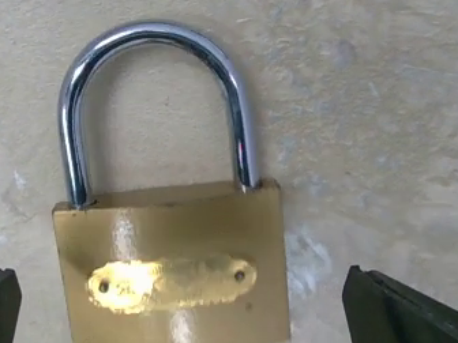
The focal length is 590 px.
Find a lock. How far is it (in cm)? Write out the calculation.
Location: (173, 268)
Endpoints: (68, 200), (272, 180)
Apparent size = √((272 - 68)² + (200 - 180)²) = 205 px
Actual size ≈ 6.1 cm
Depth = focal length · actual size / apparent size = 590 · 6.1 / 205 = 17.6 cm
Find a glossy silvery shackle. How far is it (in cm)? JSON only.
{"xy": [138, 34], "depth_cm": 16.9}
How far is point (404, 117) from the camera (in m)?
0.176
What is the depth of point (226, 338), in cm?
17.7
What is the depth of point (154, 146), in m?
0.182
